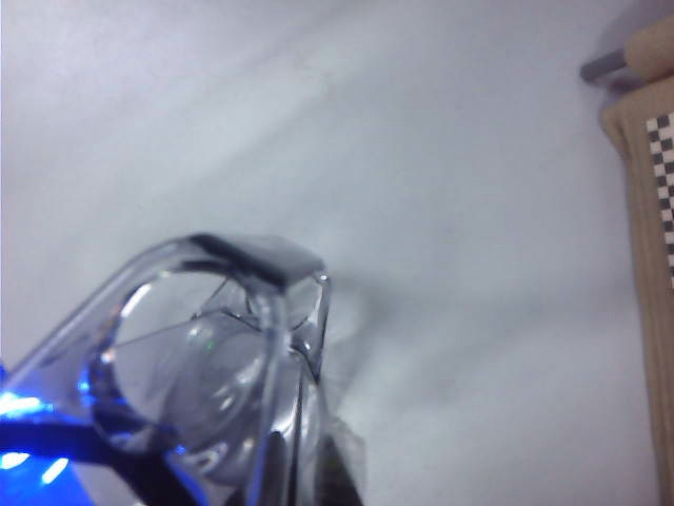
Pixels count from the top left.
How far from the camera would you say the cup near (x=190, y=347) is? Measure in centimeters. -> 16.2 centimeters
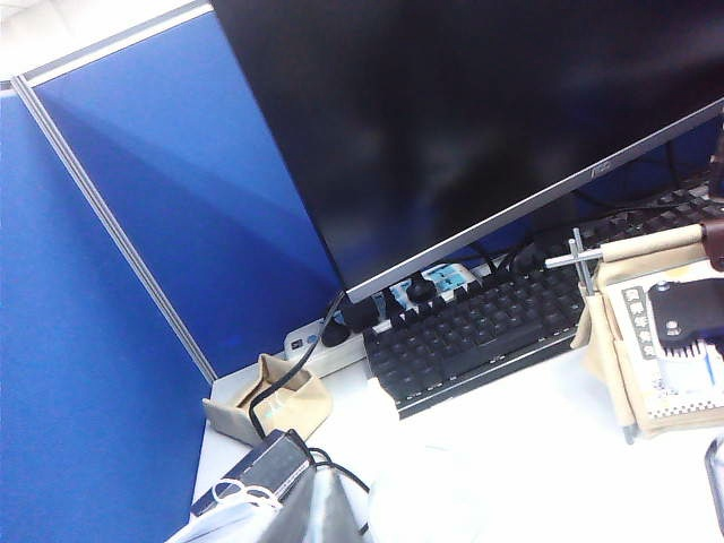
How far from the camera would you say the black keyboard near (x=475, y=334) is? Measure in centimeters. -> 56.5 centimeters
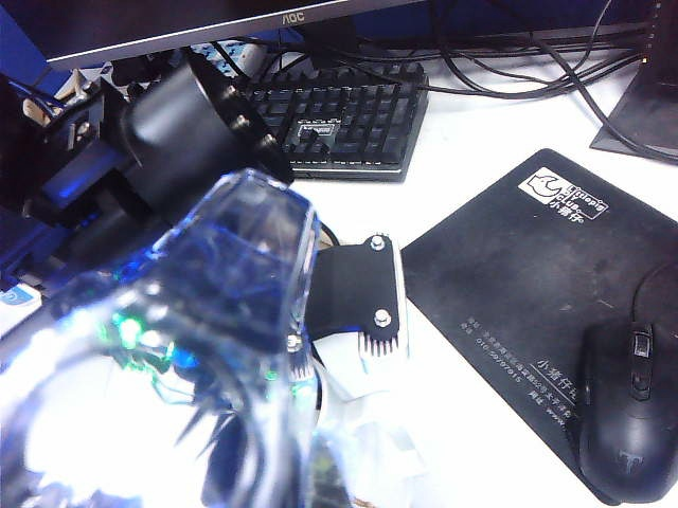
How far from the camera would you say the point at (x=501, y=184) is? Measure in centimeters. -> 46.8 centimeters
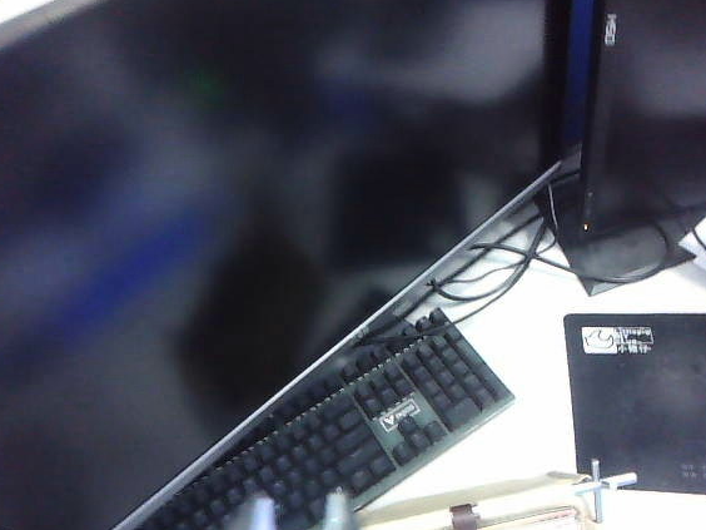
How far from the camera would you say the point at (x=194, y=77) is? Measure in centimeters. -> 31.4 centimeters
